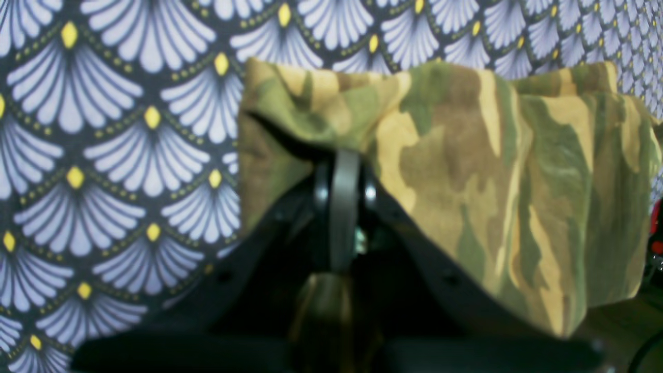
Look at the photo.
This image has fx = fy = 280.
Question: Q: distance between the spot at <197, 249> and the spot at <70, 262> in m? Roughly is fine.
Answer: 0.04m

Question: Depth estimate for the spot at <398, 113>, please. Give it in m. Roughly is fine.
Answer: 0.11m

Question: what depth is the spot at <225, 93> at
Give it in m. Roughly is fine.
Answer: 0.09m

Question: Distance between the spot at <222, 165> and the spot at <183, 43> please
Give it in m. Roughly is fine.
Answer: 0.04m

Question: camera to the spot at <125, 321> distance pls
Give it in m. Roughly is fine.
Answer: 0.10m

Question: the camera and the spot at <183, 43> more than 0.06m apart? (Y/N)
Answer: Y

